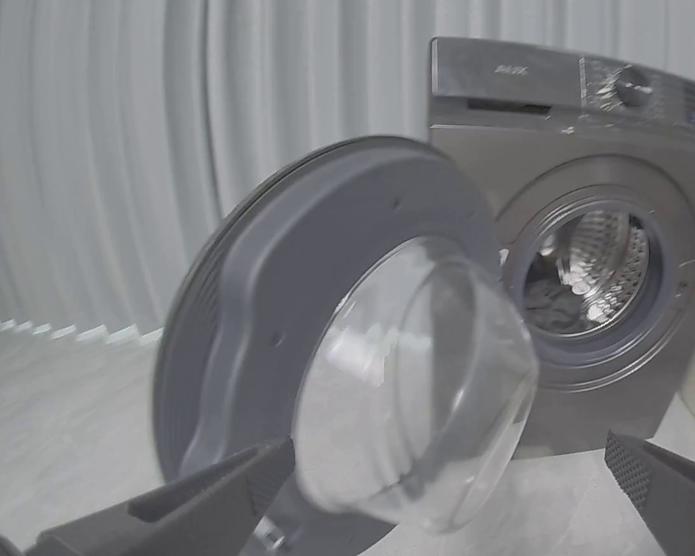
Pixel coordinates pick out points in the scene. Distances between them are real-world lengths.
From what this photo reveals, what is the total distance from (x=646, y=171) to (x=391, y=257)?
0.455 meters

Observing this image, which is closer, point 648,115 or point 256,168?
point 648,115

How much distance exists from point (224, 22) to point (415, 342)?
1.083 metres

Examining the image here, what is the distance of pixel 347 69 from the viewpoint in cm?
85.2

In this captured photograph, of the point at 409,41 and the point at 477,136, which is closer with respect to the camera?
the point at 477,136

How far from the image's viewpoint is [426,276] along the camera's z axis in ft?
0.877

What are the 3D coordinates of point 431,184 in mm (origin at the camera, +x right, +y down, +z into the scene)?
(68, -79, 266)

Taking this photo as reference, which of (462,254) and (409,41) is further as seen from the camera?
(409,41)

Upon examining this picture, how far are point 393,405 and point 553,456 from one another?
69.1 cm

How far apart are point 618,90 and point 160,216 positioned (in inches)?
52.04

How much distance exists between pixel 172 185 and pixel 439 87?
0.951 meters

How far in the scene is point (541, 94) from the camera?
353 millimetres

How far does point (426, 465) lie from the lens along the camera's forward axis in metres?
0.224

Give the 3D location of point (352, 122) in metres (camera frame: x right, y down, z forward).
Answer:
(0.000, -0.448, 0.917)

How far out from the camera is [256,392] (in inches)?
7.53

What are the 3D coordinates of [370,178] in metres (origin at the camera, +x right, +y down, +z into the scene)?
(0.014, -0.067, 0.219)

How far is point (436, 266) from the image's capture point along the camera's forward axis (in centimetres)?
28.1

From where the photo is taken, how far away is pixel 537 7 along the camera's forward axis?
0.657 m

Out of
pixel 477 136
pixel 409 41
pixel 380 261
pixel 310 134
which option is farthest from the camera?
pixel 310 134

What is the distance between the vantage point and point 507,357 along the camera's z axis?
29.7cm

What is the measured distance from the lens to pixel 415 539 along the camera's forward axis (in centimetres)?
54.3

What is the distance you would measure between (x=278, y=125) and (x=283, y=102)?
0.227ft

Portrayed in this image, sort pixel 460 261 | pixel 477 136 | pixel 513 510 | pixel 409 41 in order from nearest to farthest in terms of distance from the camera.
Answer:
pixel 460 261
pixel 477 136
pixel 513 510
pixel 409 41
